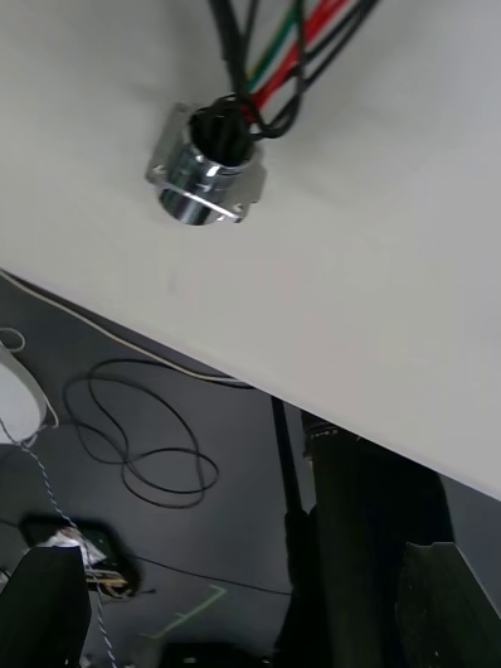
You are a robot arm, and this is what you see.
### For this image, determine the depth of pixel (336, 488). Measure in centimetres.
44.7 centimetres

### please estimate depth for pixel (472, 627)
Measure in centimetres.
9.1 centimetres

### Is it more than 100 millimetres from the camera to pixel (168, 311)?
yes

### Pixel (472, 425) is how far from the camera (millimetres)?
215 millimetres

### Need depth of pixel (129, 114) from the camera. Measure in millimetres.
152 millimetres

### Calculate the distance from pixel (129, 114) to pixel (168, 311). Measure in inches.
3.0 inches

